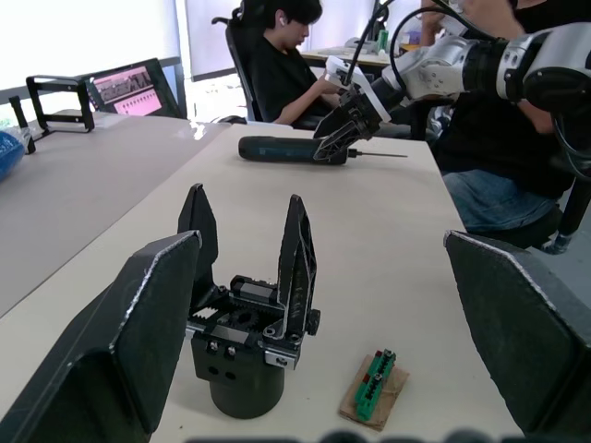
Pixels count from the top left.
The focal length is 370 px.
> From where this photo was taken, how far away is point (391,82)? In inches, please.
Roughly 19.4 in.
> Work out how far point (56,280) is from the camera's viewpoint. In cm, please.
Around 32.1 cm.
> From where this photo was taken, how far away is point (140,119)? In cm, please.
77.4 cm.
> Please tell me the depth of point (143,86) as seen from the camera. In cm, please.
Roughly 107.5 cm.
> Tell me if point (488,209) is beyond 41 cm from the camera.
yep
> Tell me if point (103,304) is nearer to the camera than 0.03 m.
nope
